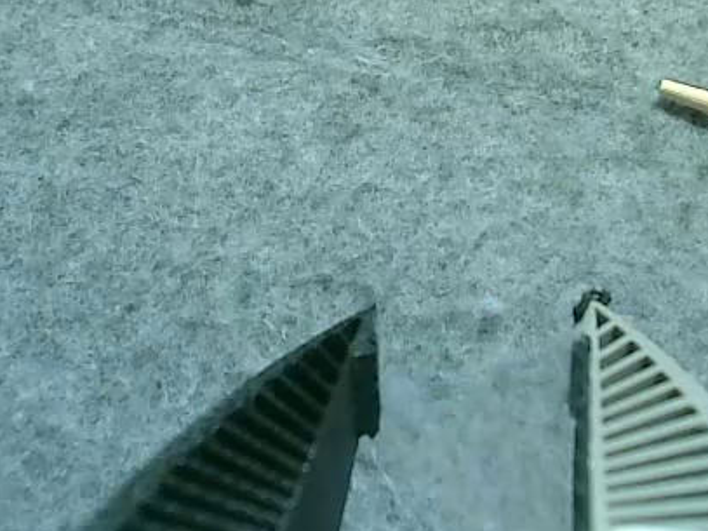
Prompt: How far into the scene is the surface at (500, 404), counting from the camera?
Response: about 16.5cm

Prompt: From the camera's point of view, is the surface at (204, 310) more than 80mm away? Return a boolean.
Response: true

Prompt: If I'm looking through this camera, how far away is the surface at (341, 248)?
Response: about 18.3cm

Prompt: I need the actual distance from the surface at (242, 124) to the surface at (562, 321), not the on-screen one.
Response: about 9.3cm

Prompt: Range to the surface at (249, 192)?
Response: about 19.3cm

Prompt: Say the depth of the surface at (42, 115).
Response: about 21.1cm

